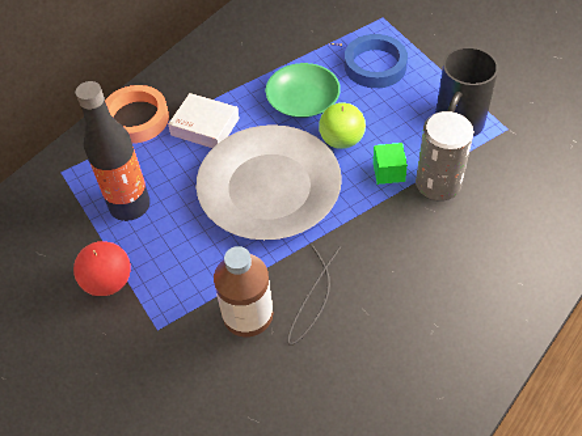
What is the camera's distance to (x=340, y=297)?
3.288 ft

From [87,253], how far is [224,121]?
303mm

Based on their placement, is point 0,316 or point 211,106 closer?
point 0,316

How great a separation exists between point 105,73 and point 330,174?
0.646 metres

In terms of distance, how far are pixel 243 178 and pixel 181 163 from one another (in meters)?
0.101

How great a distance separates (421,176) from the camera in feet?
3.485

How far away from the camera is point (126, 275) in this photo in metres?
0.994

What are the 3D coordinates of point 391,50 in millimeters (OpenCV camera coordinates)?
(166, -277, 1253)

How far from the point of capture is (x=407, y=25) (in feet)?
4.269

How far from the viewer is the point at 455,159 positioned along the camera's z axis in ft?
3.295

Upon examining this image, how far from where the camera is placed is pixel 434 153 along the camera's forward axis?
1.004 meters

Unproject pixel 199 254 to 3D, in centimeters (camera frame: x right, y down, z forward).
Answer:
(-12.4, 5.0, 105.0)

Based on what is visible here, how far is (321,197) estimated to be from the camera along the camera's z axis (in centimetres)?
108.2

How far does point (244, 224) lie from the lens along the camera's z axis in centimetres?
106.1

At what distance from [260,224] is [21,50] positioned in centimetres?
58.4

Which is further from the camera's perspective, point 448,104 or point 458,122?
point 448,104
